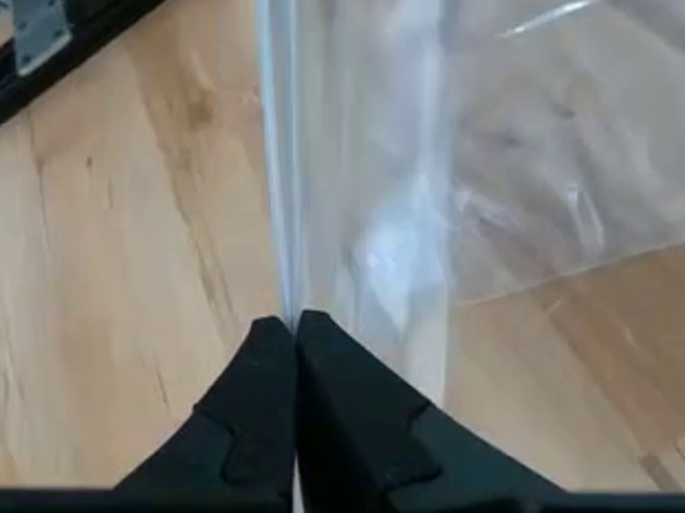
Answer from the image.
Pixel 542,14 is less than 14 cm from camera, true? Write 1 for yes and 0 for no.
0
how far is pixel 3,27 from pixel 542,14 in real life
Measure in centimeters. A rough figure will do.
48 cm.
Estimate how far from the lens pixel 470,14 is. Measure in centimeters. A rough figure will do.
36 cm.
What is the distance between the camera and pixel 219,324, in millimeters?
326 mm.
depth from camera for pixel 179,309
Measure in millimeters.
340 mm.
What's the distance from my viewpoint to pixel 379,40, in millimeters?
376 mm.
